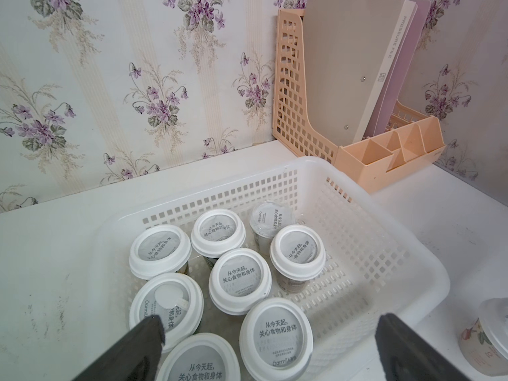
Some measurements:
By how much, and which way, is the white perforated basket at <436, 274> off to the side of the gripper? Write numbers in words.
Nineteen centimetres to the right
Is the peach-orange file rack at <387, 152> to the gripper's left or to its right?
Right
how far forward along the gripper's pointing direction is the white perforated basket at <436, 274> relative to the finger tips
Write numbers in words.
Thirteen centimetres
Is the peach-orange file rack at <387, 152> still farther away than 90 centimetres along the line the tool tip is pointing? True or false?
False
